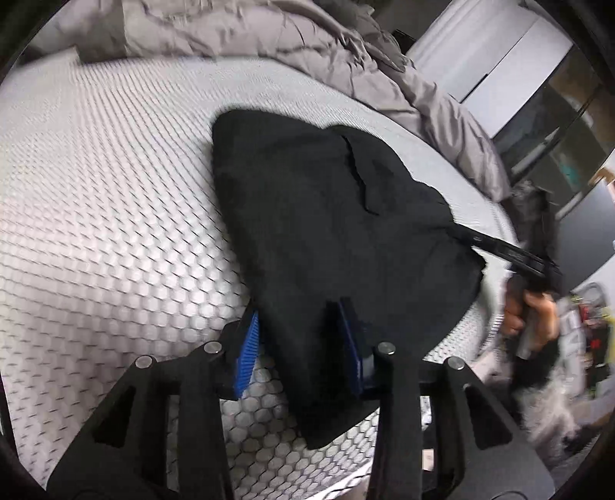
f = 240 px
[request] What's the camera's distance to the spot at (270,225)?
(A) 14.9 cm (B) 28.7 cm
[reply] (A)
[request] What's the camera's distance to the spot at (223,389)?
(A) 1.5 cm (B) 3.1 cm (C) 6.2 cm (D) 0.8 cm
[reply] (C)
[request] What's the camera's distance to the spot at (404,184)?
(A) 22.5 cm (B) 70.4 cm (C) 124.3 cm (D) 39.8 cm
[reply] (A)
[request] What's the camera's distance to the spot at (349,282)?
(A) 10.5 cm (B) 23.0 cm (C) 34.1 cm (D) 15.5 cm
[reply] (D)
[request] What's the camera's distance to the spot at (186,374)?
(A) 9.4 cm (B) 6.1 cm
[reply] (B)
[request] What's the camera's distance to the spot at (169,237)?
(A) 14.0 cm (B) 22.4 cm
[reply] (A)
